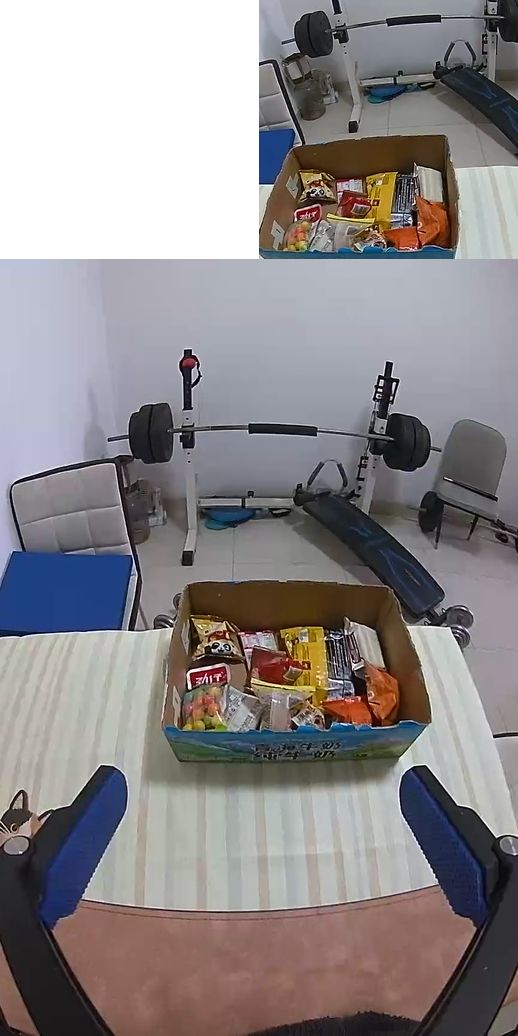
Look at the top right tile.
The z-distance from the camera to the spot at 358,224 is 0.50 m.
In camera coordinates, the spot at 271,21 has a depth of 1.79 m.
The distance from the camera to the spot at 339,94 is 2.36 m.
The depth of the spot at 292,46 is 2.05 m.
The real-world distance between the spot at 290,0 and the spot at 292,46 is approximately 0.36 m.
From the viewpoint of this photo, the spot at 337,28 is 1.79 m away.
From the lens, the spot at 411,17 is about 1.75 m away.
The camera sees the spot at 290,0 at a depth of 1.89 m.
